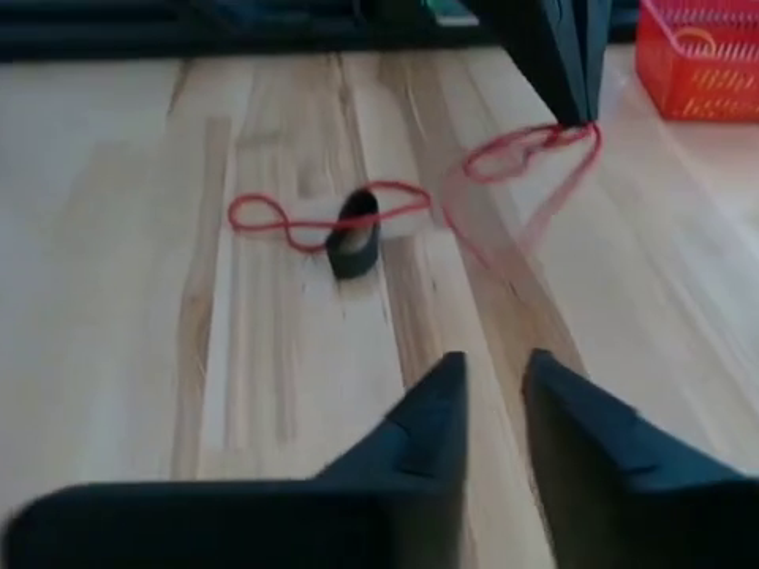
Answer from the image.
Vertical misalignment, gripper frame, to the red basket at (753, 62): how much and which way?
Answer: Nudge it 7.6cm up.
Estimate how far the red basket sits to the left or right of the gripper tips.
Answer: Probably 19.9cm right.
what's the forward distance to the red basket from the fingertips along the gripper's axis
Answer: Around 29.1cm to go.
